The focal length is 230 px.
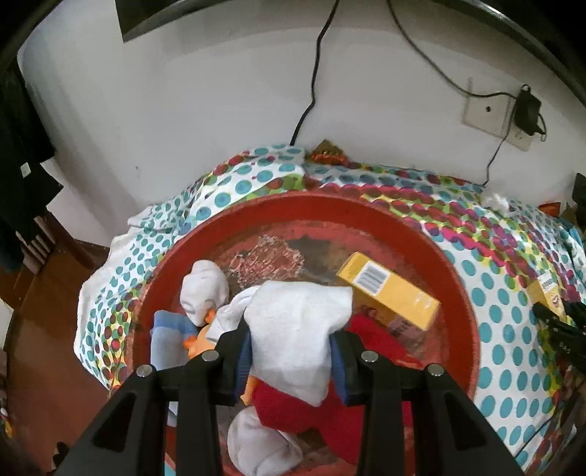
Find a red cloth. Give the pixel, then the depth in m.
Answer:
(293, 406), 0.119 m

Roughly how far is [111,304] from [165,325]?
32.1 centimetres

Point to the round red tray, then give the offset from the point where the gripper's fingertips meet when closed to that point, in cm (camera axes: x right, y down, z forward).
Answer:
(329, 204), offset (4.8, -9.1, 13.0)

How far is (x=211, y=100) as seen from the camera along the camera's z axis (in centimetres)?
32.5

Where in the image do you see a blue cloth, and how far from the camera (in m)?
(167,336), 0.161 m

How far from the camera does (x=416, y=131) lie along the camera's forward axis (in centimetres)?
28.9

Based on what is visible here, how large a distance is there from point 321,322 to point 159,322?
152 mm

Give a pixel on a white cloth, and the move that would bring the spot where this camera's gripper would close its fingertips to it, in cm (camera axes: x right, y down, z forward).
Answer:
(296,329), offset (0.3, -0.1, -3.6)

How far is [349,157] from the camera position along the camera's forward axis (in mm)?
369

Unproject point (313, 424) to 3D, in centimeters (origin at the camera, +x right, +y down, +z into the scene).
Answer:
(1.5, 11.2, 11.4)

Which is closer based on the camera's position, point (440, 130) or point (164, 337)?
point (164, 337)

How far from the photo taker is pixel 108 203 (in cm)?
66.2

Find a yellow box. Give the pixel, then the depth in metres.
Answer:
(388,289), 0.164 metres

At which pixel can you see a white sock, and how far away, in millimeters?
(203, 289), 193 millimeters

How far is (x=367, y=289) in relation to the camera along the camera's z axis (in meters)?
0.167

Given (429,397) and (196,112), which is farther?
(196,112)

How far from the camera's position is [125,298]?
1.161 ft

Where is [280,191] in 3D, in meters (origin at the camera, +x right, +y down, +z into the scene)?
(-0.012, -0.083, 0.301)

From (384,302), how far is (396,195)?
0.211 meters

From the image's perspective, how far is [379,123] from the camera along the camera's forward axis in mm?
302

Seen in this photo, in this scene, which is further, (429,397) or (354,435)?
(354,435)

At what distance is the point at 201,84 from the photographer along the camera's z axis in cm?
29.9

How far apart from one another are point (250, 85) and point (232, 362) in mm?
390
